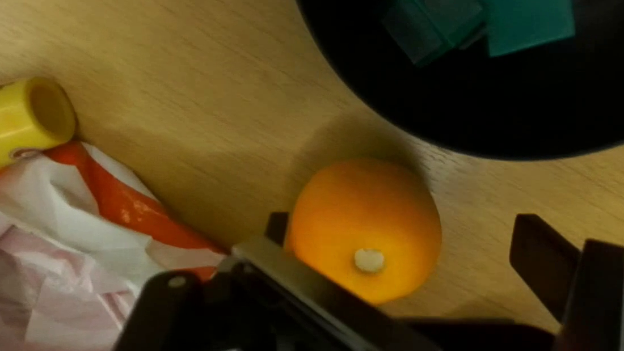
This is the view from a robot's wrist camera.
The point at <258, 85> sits 22cm from the camera.
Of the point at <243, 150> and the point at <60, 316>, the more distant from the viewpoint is the point at <60, 316>.
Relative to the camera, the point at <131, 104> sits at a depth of 24cm.
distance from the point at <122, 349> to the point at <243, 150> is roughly 17cm
